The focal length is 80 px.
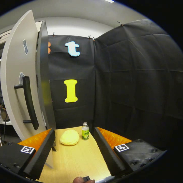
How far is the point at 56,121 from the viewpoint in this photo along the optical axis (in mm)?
972

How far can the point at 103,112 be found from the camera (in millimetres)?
1078

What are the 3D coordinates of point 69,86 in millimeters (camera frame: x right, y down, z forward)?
(-281, -79, 995)

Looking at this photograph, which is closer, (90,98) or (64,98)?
(64,98)

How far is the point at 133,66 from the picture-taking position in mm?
655

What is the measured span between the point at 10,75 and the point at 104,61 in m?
1.002

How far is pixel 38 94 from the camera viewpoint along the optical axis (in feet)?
1.049

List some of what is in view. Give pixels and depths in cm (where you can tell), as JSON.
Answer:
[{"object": "clear bottle", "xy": [85, 131]}, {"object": "black handle", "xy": [29, 101], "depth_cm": 13.4}, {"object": "light wooden counter", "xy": [74, 157]}]

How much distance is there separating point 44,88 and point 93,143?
67.4 cm

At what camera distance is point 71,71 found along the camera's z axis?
3.229 feet

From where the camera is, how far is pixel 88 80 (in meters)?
1.112

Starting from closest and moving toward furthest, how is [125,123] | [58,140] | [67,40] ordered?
[58,140], [125,123], [67,40]

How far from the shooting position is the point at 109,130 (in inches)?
38.21

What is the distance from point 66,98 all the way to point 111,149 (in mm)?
992

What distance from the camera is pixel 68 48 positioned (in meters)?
0.915

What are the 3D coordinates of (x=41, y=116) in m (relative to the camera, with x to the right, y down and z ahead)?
(-0.236, 0.136, 0.319)

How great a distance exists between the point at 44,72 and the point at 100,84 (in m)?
0.794

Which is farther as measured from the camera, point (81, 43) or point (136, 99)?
point (81, 43)
